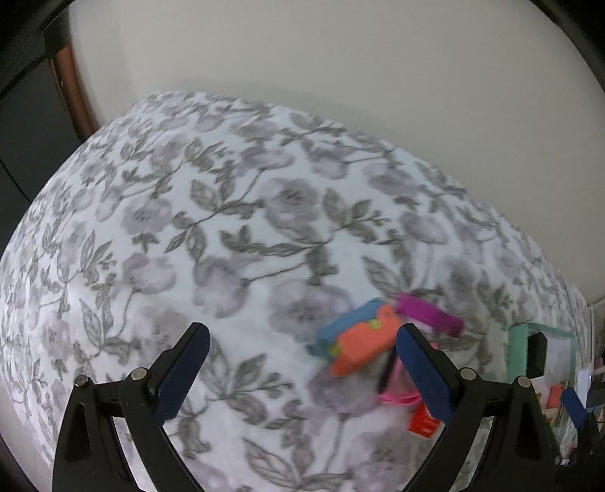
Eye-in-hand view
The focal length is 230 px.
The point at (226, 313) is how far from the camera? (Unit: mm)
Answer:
The camera is 182 mm from the point at (226, 313).
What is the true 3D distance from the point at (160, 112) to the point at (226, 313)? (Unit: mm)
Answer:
It comes to 425 mm.
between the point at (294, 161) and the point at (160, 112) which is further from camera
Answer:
The point at (160, 112) lies farther out.
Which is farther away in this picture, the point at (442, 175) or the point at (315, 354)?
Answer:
The point at (442, 175), I'd say.
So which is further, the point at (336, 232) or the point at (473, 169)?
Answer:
The point at (473, 169) is the more distant one.
